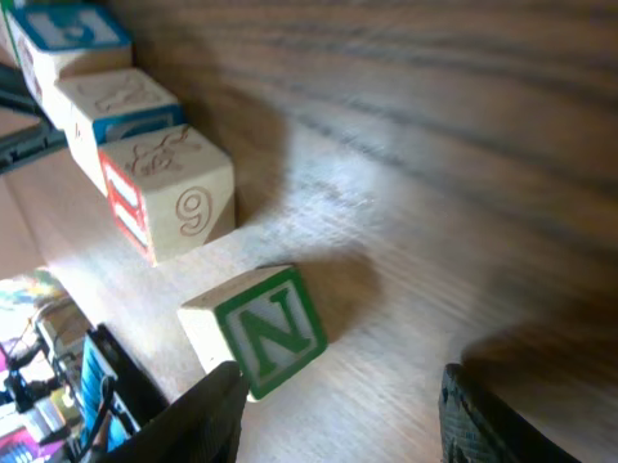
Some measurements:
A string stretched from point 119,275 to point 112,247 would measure 3.1 centimeters.
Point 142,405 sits 42.3 centimeters from the camera.
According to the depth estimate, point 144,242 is 13.3 centimeters from the camera.
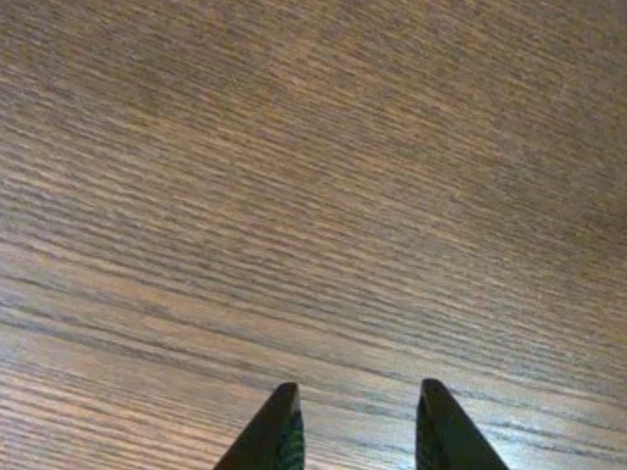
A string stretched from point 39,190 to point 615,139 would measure 15.0 centimeters.
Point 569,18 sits 14.3 centimeters from the camera.
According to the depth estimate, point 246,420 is 15.7 centimeters from the camera.
